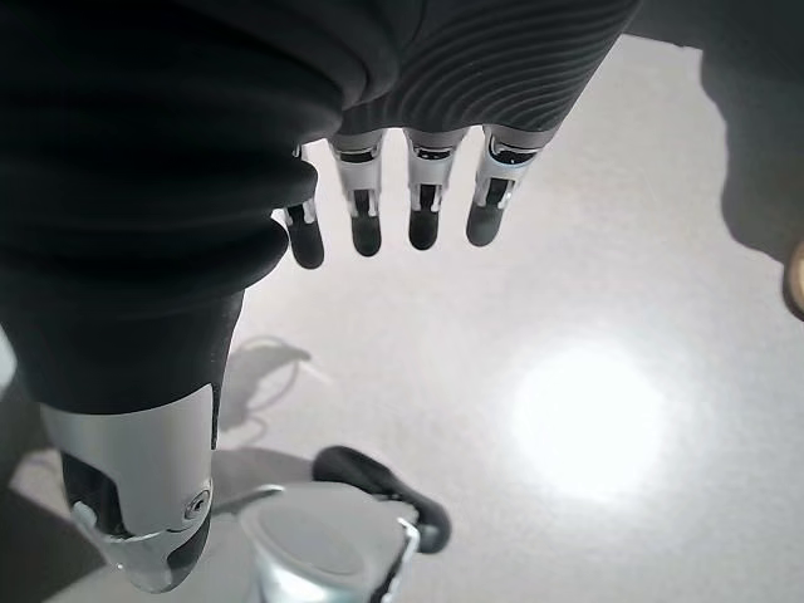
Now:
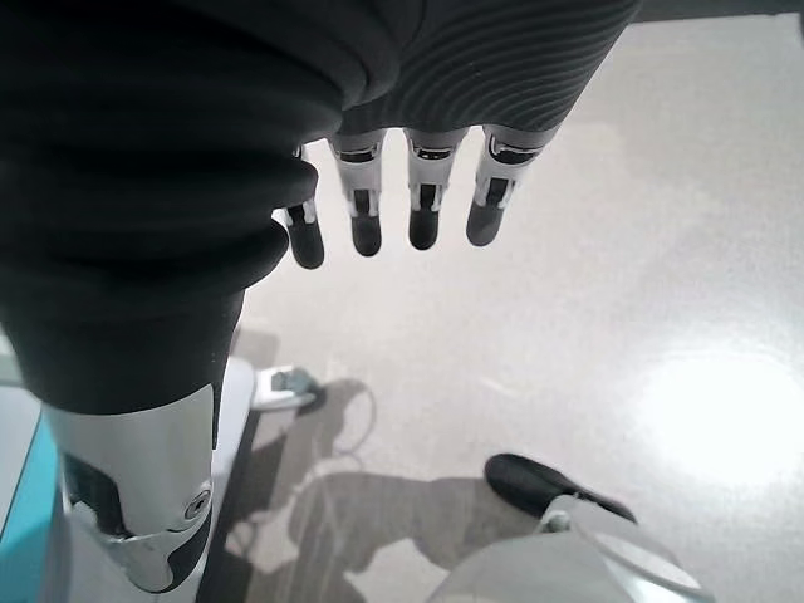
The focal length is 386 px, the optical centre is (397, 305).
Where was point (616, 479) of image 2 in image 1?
[441, 481]
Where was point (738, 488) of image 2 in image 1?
[551, 500]
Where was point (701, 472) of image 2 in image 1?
[521, 482]
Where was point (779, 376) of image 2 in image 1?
[608, 396]
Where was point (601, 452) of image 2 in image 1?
[431, 453]
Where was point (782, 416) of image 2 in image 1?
[603, 435]
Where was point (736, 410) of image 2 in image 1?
[564, 424]
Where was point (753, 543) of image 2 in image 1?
[555, 556]
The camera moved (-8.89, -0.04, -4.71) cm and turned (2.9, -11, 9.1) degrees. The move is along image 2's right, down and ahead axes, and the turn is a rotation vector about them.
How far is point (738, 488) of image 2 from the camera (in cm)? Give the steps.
Match in image 1: (551, 500)
Lens distortion: small
With the camera's turn undone = (551, 500) rotated by (-2.9, 11, -9.1) degrees = (688, 512)
Disparity in x = 688 - 738 = -50 px
Pixels from centre = 688 - 397 = 291 px
Depth = (focal length * move right - pixels from centre * move ahead) / disparity = (386 * (-8.89) - 291 * (-4.71)) / (-50) = (-3431.54 - (-1370.61)) / (-50) = -2060.93 / (-50) = 41.2 cm
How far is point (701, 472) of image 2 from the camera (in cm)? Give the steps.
Match in image 1: (521, 482)
Lens distortion: small
With the camera's turn undone = (521, 482) rotated by (-2.9, 11, -9.1) degrees = (646, 494)
Disparity in x = 646 - 701 = -55 px
Pixels from centre = 646 - 397 = 249 px
Depth = (focal length * move right - pixels from centre * move ahead) / disparity = (386 * (-8.89) - 249 * (-4.71)) / (-55) = (-3431.54 - (-1172.79)) / (-55) = -2258.75 / (-55) = 41.1 cm
